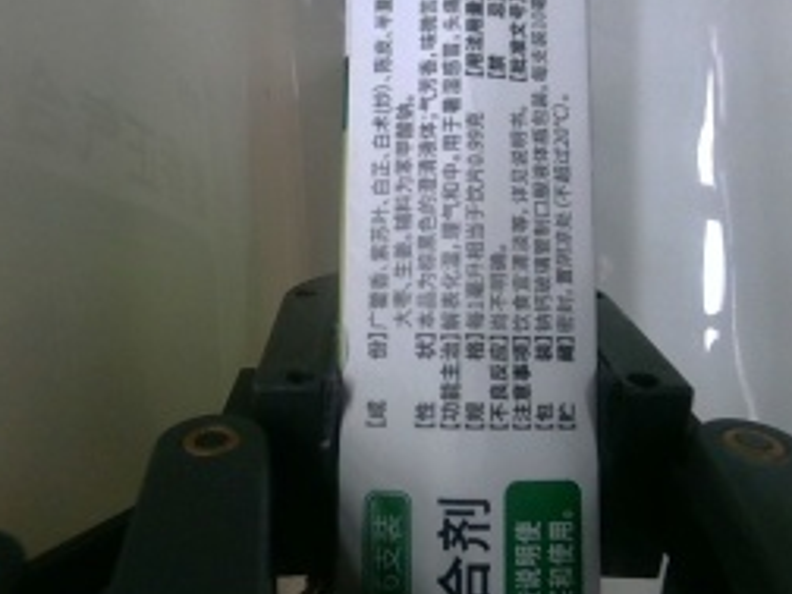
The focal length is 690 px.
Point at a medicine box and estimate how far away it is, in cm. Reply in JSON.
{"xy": [466, 240], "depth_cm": 8.1}
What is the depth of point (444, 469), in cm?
7.7
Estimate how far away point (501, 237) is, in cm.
8.1
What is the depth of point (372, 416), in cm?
7.9
